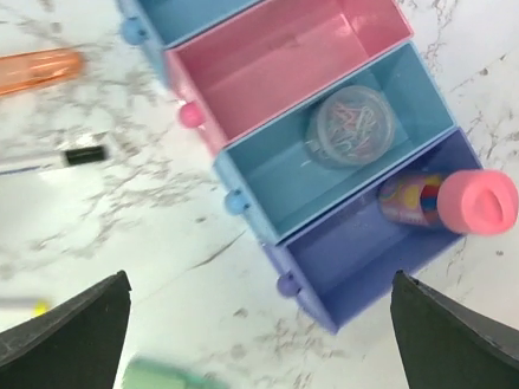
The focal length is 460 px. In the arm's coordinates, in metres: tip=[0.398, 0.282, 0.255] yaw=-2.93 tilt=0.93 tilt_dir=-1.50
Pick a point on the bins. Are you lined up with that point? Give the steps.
Bins: at (291, 51)
Going straight down, the gripper lands at: (206, 262)
Error right in the picture ~ 0.070 m
Error up in the picture ~ 0.179 m
Picture right, in the arm's axes = (cos(yaw), sin(yaw)) = (cos(-2.93), sin(-2.93)) = (-0.978, -0.210)
Picture up, in the arm's axes = (-sin(yaw), cos(yaw)) = (0.210, -0.978)
Move = error right * picture right + error up * picture up = 0.070 * (-0.978, -0.210) + 0.179 * (0.210, -0.978) = (-0.031, -0.190) m
Target = tip + move = (0.398, 0.282) + (-0.031, -0.190) = (0.367, 0.092) m
Length of the move = sqrt((-0.031)**2 + (-0.190)**2) = 0.193 m
Lined up (within 0.02 m)? 0.193 >= 0.02, so no
